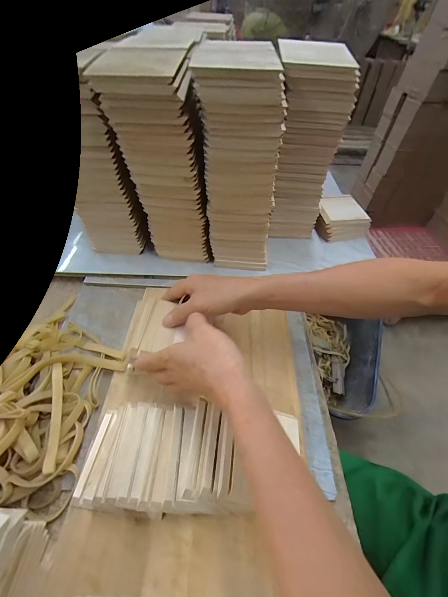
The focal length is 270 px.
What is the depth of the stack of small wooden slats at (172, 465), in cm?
29.2
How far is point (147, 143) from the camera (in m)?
0.368
